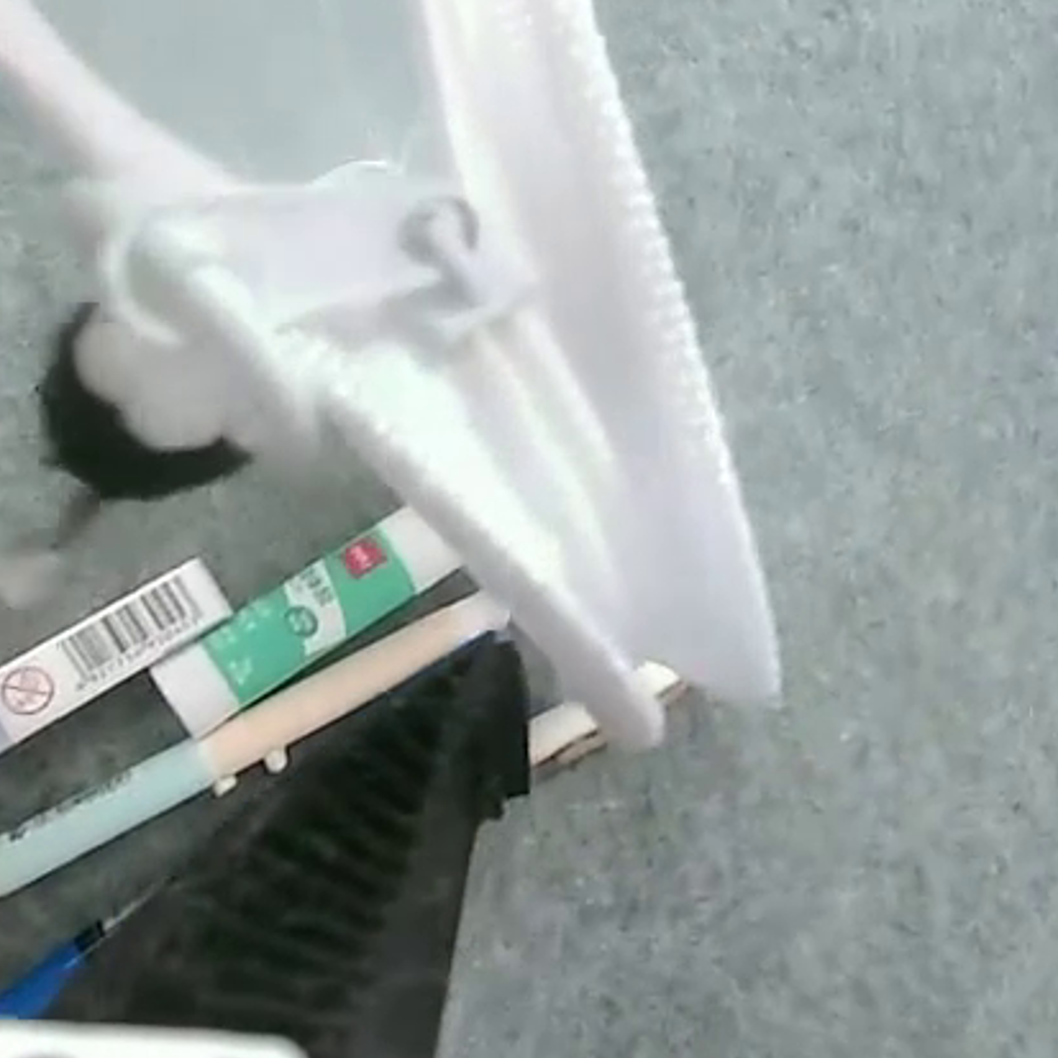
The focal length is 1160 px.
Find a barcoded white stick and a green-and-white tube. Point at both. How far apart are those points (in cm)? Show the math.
Barcoded white stick: pixel (83, 662), depth ≈ 24.3 cm
Green-and-white tube: pixel (313, 618), depth ≈ 26.3 cm
Gap across the image ≈ 4.3 cm
Depth gap = 26.3 − 24.3 = 2.0 cm
Total distance = √(gap across the image² + depth gap²) = √(4.3² + 2.0²) = 4.7 cm
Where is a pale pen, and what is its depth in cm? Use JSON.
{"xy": [201, 772], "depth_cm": 25.6}
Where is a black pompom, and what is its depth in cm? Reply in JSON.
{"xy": [101, 447], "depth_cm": 26.2}
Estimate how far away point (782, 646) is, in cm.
32.4
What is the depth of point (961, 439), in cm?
35.3
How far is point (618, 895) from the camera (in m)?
0.301
